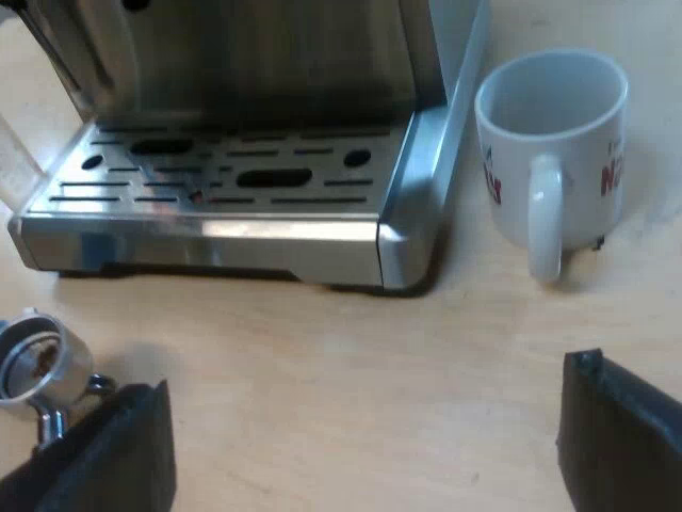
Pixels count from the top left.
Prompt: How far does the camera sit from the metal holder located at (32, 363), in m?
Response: Roughly 0.397 meters.

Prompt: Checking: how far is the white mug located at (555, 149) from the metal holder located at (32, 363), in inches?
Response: I'd say 12.9 inches.

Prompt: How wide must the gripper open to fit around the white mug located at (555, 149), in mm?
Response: Looks like 78 millimeters.

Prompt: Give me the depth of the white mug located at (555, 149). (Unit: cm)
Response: About 34.4 centimeters.

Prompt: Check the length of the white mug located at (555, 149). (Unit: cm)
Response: 13.9 centimeters, roughly.

